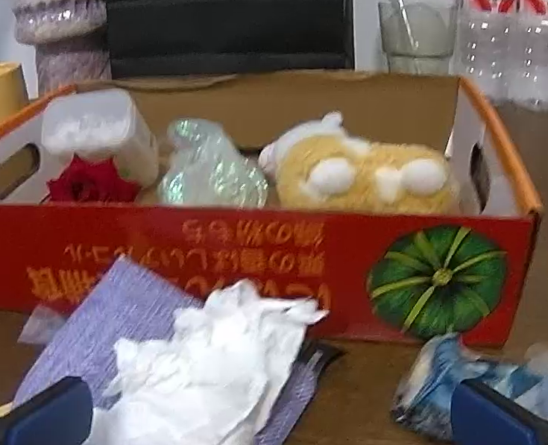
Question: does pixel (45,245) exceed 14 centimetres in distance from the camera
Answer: Yep

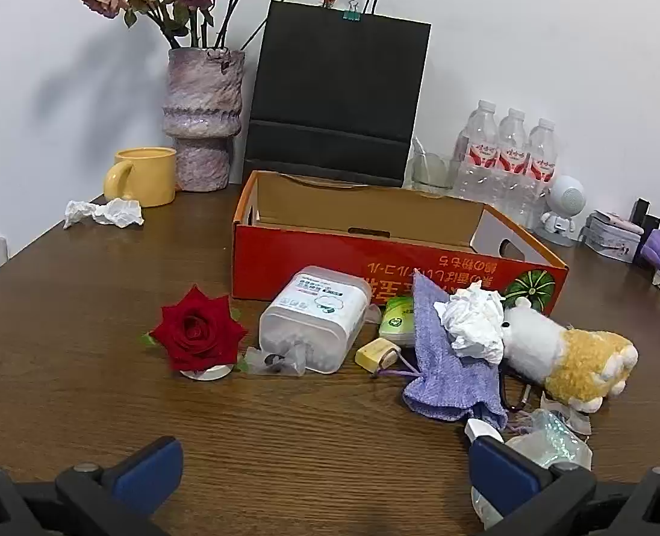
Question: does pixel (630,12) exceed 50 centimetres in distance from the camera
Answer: Yep

